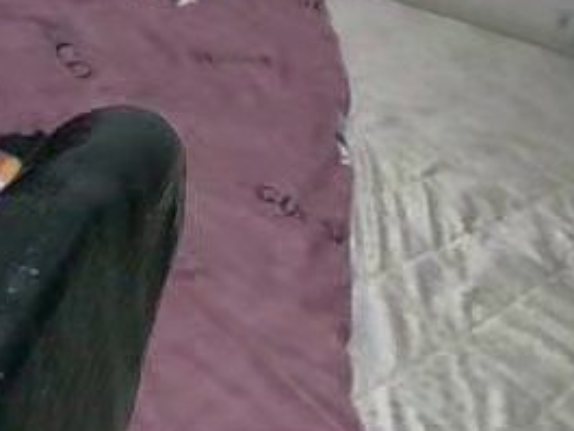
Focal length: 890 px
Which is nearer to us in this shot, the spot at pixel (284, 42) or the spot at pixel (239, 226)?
spot at pixel (239, 226)
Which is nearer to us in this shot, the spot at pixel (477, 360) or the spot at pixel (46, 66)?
spot at pixel (477, 360)
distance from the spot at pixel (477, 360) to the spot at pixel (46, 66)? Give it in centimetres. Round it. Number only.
48
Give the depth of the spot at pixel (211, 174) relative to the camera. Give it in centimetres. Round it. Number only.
79
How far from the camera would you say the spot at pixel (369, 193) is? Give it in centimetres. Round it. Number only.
88
